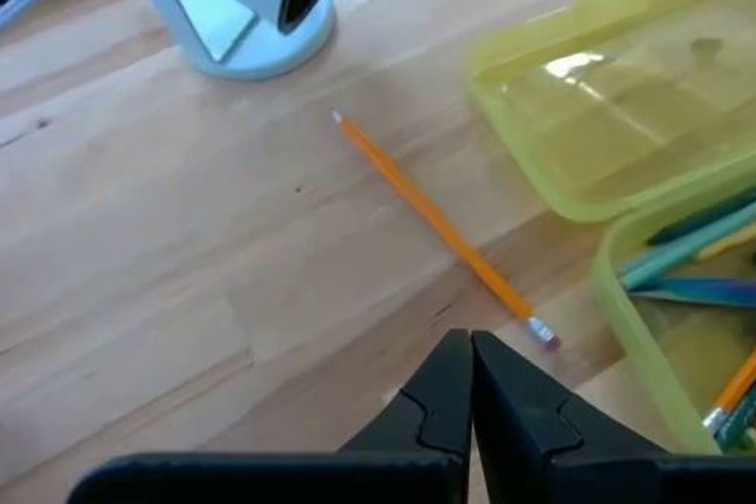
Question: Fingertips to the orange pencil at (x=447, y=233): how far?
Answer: approximately 16.3 cm

